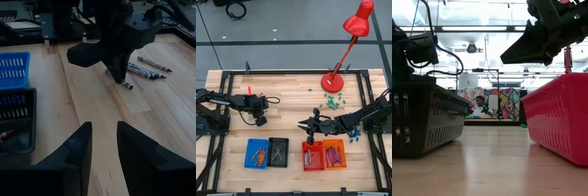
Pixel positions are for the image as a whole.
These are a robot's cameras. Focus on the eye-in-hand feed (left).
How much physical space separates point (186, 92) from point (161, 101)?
6.6 centimetres

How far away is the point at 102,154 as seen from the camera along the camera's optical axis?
251 millimetres

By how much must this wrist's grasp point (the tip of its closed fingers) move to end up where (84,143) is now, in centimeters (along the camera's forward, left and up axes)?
(-3.4, 1.0, -0.1)

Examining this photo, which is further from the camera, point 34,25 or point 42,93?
point 34,25

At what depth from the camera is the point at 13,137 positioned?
25.6cm

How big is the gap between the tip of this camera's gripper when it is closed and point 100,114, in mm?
199

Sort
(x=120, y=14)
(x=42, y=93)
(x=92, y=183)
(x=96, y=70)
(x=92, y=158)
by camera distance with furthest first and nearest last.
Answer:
(x=96, y=70)
(x=42, y=93)
(x=120, y=14)
(x=92, y=158)
(x=92, y=183)

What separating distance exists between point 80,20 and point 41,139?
405 mm

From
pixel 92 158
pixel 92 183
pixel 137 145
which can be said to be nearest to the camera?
pixel 137 145

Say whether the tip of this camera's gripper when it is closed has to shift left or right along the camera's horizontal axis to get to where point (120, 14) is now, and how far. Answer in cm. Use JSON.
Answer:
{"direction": "right", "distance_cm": 3.1}

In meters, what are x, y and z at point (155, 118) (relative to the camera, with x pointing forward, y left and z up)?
(0.311, -0.099, -0.035)

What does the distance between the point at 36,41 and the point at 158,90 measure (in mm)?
346

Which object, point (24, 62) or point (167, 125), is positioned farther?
point (24, 62)

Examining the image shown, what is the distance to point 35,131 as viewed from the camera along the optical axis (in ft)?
0.681

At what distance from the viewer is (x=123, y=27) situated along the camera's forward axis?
0.888ft

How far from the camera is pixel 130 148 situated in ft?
0.270

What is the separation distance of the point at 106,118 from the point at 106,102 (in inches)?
1.53

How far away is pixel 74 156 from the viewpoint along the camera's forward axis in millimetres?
64

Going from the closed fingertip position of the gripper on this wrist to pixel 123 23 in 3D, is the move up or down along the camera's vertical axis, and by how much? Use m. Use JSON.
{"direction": "up", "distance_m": 0.131}

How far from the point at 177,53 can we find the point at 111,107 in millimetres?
297

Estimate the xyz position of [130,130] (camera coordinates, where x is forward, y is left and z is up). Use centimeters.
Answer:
(9.2, -1.7, -1.7)

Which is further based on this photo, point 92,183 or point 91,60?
point 91,60

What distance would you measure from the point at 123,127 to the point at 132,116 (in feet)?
0.716

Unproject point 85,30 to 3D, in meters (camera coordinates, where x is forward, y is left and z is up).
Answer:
(0.517, 0.038, 0.198)

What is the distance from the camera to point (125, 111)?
12.52 inches

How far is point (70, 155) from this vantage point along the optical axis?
6.4cm

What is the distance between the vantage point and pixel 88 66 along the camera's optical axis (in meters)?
0.288
